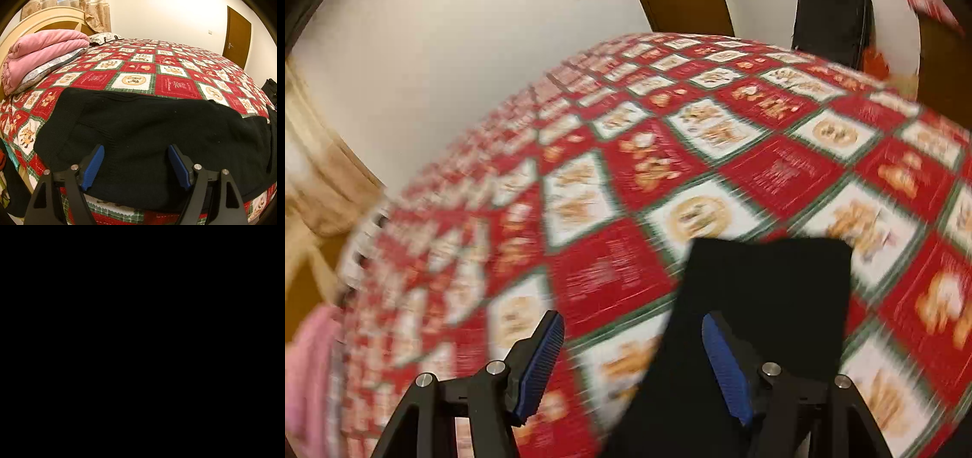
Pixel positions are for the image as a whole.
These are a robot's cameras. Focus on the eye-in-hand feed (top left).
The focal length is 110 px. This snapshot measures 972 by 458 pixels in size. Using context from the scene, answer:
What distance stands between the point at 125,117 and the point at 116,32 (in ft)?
7.124

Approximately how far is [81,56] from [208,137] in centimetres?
64.4

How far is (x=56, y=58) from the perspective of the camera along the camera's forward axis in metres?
0.330

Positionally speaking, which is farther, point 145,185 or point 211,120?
point 211,120

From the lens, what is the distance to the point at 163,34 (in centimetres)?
149.6

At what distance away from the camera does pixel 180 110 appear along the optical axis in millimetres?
122

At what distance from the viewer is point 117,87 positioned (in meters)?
0.197

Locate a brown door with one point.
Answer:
(237,38)

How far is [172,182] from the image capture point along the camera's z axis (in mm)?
81

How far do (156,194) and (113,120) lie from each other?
0.304ft

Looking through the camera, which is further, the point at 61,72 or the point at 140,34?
the point at 140,34

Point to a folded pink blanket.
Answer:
(43,50)

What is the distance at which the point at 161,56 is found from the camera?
0.386 m

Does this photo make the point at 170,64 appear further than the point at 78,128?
Yes

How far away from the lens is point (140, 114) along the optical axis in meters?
0.122

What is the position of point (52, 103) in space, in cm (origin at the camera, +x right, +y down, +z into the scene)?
(-17.7, -3.3, 17.5)

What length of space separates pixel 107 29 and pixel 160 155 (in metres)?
1.797

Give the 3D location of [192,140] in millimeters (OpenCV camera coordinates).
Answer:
(66, 26, 108)

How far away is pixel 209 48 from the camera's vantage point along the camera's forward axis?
4.849 feet
